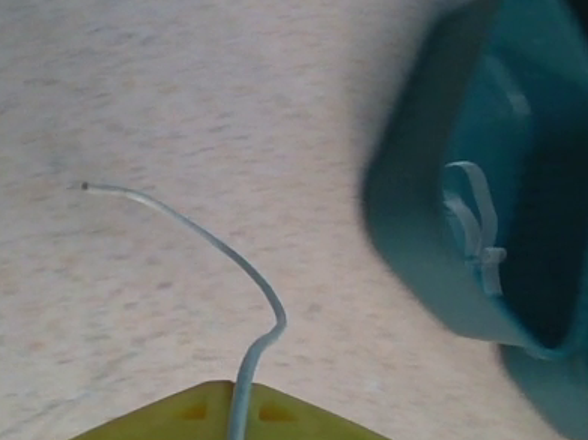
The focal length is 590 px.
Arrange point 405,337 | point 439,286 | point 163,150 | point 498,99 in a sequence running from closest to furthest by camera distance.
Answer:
1. point 163,150
2. point 439,286
3. point 405,337
4. point 498,99

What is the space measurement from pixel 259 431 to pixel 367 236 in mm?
288

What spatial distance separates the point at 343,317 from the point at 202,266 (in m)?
0.100

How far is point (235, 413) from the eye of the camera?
77 millimetres

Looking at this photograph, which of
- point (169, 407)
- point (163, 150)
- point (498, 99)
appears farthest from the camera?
point (498, 99)

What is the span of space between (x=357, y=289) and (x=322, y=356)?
47mm

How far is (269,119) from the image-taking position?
314 millimetres

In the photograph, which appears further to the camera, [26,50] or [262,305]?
[262,305]

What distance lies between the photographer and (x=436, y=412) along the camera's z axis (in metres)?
0.387

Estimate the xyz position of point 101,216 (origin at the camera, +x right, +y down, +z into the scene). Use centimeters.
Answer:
(-8.1, -0.1, 24.0)

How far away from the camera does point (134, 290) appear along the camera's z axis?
9.73 inches

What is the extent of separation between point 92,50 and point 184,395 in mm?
203

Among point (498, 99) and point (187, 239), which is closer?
point (187, 239)

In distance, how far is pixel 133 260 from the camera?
248 mm

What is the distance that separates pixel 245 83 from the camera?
0.305 m

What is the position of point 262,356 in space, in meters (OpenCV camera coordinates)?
(-0.016, 0.068, 0.292)

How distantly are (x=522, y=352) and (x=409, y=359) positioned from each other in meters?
0.099

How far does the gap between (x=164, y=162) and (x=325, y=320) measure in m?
0.127

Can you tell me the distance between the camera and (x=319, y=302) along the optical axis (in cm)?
32.4

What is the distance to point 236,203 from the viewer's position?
292 millimetres

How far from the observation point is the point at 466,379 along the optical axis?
414 mm

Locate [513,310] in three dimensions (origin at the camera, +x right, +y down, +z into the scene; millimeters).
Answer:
(145, 60, 412)
